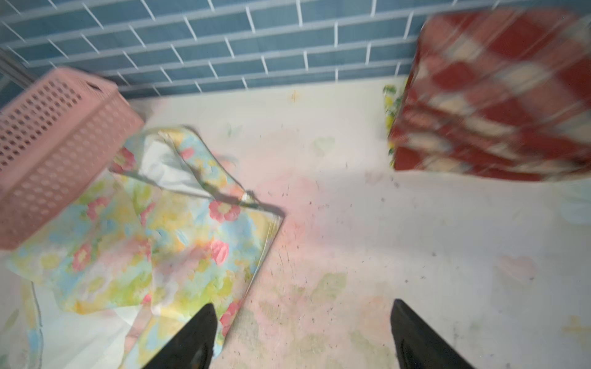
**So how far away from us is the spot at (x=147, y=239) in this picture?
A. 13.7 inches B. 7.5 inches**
A

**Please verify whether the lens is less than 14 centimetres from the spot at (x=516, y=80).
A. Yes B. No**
B

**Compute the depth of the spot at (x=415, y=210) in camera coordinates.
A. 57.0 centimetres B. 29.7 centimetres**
B

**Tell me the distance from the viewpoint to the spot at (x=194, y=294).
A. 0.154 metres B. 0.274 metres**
B

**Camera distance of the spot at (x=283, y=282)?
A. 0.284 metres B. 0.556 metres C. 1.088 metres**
A

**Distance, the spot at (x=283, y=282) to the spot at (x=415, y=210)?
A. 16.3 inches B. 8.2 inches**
B

